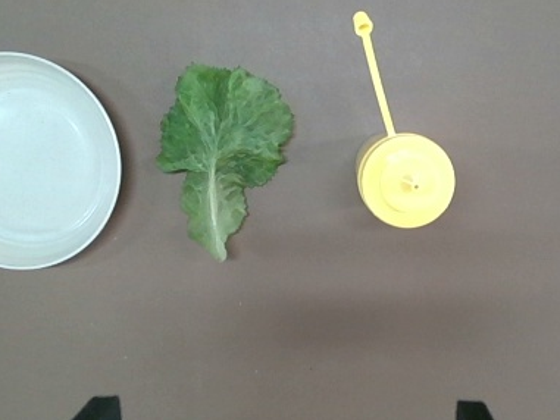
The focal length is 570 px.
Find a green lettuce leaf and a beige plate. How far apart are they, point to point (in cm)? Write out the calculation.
Green lettuce leaf: pixel (224, 151), depth ≈ 51.5 cm
Beige plate: pixel (15, 160), depth ≈ 53.2 cm
Difference across the image ≈ 20.1 cm
Depth difference = 53.2 - 51.5 = 1.7 cm
Total distance = sqrt(difference across the image^2 + depth difference^2) = sqrt(20.1^2 + 1.7^2) = 20.2 cm
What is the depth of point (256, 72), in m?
0.526
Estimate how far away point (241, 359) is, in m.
0.559
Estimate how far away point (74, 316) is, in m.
0.556
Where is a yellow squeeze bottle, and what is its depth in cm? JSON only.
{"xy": [407, 178], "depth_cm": 36.4}
